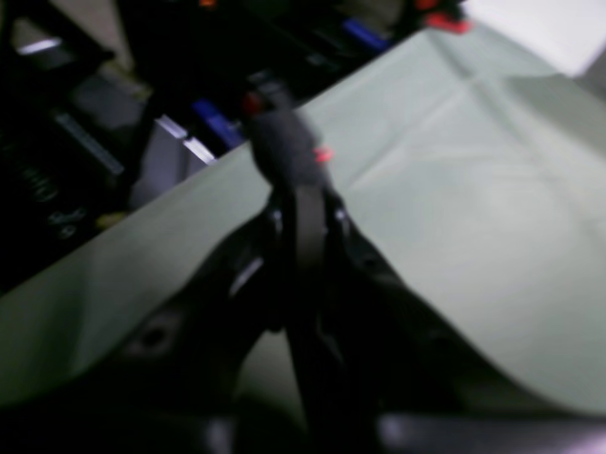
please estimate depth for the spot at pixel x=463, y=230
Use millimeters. About 292mm
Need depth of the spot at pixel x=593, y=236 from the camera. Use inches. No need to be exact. About 12in
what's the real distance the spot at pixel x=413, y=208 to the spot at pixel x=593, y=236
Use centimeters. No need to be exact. About 17cm
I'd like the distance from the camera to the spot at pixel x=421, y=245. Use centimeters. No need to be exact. About 28cm
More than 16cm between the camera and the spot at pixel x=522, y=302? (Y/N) Y
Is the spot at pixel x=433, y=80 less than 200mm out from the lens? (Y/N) N
